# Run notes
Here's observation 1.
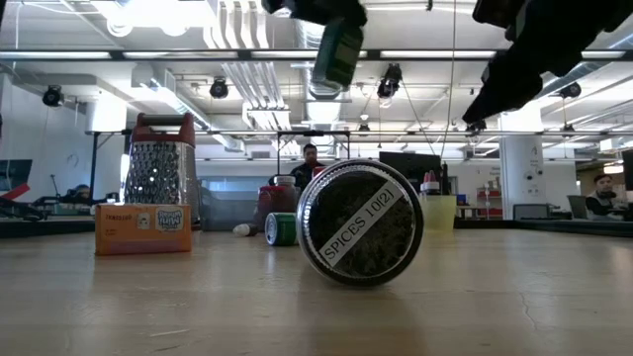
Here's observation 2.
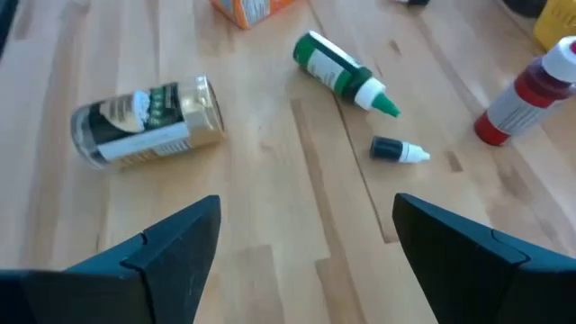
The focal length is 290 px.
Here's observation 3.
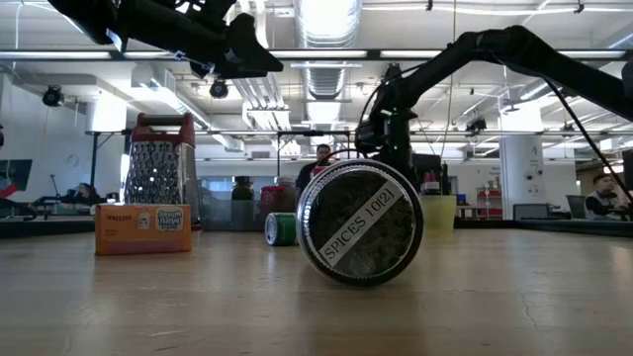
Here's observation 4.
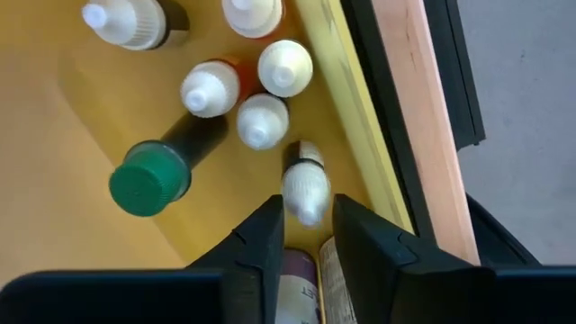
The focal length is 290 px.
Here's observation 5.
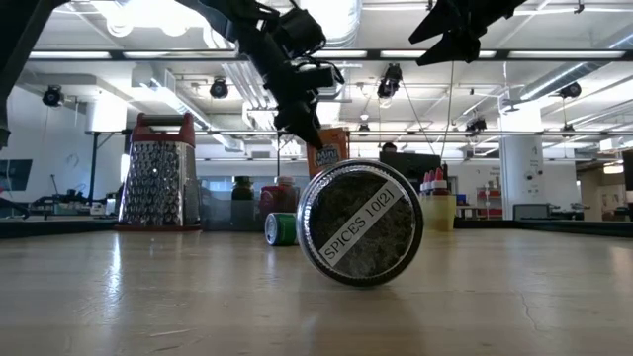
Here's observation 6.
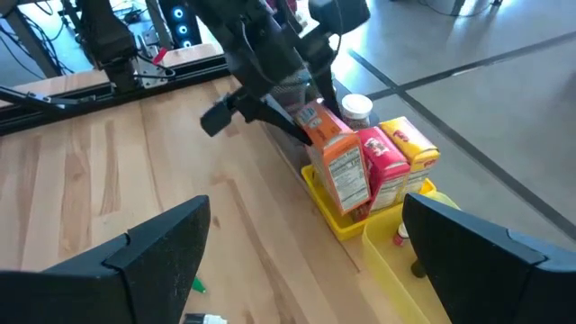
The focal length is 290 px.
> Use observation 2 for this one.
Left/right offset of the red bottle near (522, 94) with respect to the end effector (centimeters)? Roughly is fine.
Should be 16 cm right.
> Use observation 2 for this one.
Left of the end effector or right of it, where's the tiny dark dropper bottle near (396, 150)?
Right, as far as I can tell.
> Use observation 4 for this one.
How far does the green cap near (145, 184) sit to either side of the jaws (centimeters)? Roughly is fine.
Probably 5 cm left.
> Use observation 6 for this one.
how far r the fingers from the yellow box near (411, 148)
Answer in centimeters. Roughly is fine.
The yellow box near (411, 148) is 27 cm away.
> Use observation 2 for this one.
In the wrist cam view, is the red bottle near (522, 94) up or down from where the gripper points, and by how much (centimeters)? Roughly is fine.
The red bottle near (522, 94) is 3 cm up.
